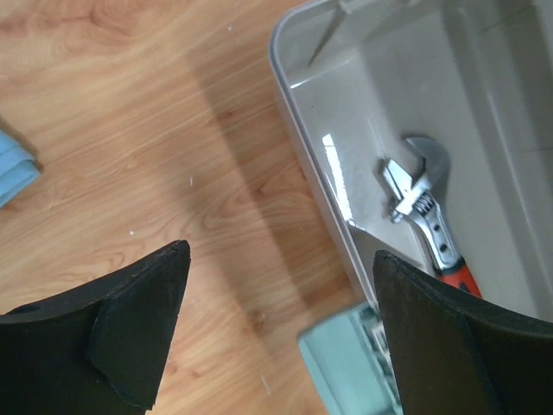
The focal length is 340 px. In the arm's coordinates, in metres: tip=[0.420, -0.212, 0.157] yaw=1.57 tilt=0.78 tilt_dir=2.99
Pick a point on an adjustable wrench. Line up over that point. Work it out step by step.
Adjustable wrench: pixel (416, 203)
Where the gripper would land: (258, 215)
Gap right in the image ≈ 0.136 m
Gap up in the image ≈ 0.013 m
Image right, in the arm's axes = (cos(yaw), sin(yaw)) = (cos(1.57), sin(1.57)) = (0.001, 1.000)
Image up, in the arm's axes = (-sin(yaw), cos(yaw)) = (-1.000, 0.001)
Move = gap right × image right + gap up × image up = 0.136 × (0.001, 1.000) + 0.013 × (-1.000, 0.001) = (-0.013, 0.136) m
Target = tip + move = (0.420, -0.212) + (-0.013, 0.136) = (0.407, -0.076) m
Length of the move = √((-0.013)² + 0.136²) = 0.137 m
Already lined up (within 0.02 m)? 0.137 ≥ 0.02, so no
